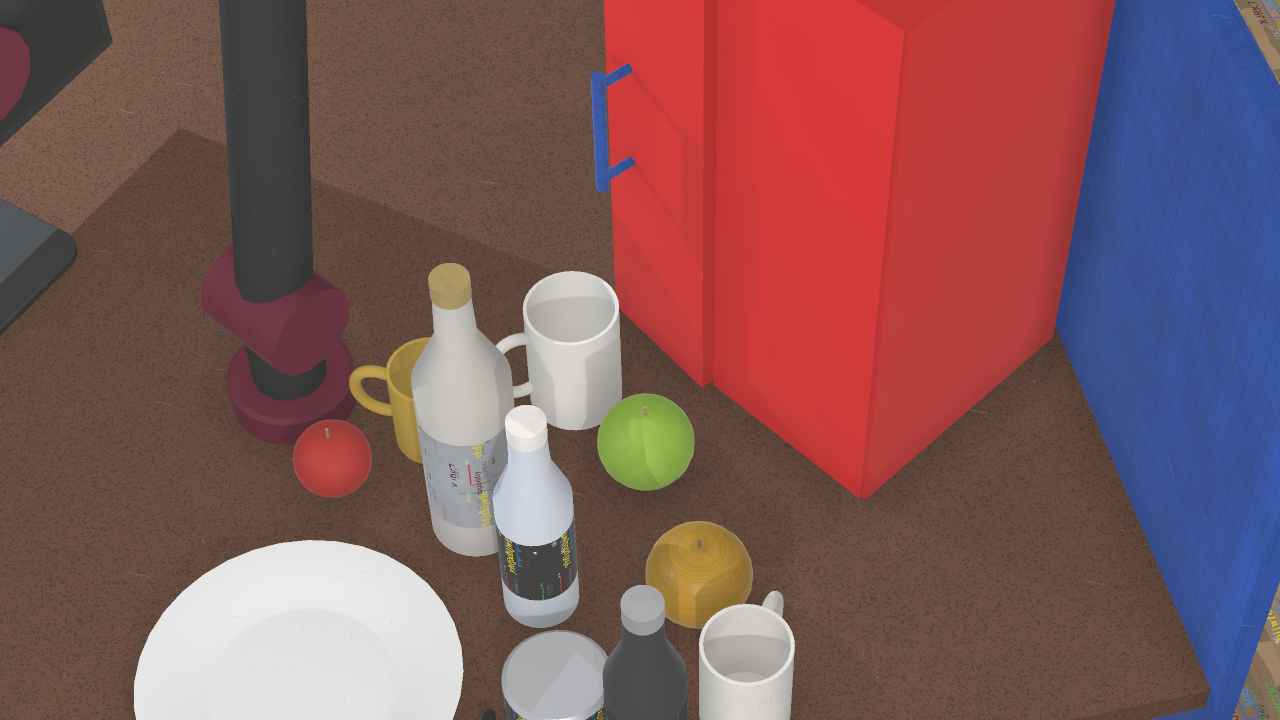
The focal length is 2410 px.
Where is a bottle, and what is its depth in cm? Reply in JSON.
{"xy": [461, 416], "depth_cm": 179.5}
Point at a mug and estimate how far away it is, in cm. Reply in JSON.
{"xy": [747, 657], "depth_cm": 184.8}
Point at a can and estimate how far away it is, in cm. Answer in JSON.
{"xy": [554, 678], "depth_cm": 182.9}
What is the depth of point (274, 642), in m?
1.889
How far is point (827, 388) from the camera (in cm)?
190.3
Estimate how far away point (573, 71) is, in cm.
228.0
